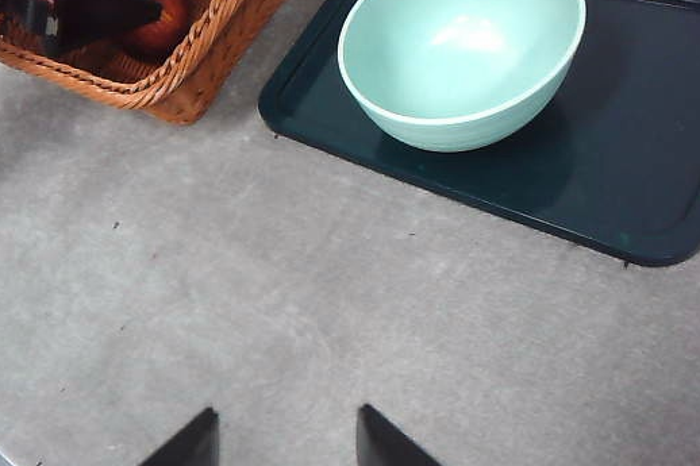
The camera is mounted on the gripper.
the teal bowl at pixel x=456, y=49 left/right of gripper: Right.
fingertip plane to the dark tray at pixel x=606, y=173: 20 centimetres.
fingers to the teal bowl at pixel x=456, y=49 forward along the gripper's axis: 28 centimetres.
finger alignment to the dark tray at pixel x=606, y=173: Right 16 centimetres, up 1 centimetre.
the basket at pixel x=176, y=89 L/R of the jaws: Left.
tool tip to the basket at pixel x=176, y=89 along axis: 30 centimetres.
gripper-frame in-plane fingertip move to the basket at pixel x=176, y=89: Shift 7 centimetres to the left and 5 centimetres up.
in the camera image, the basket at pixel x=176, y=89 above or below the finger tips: Above.
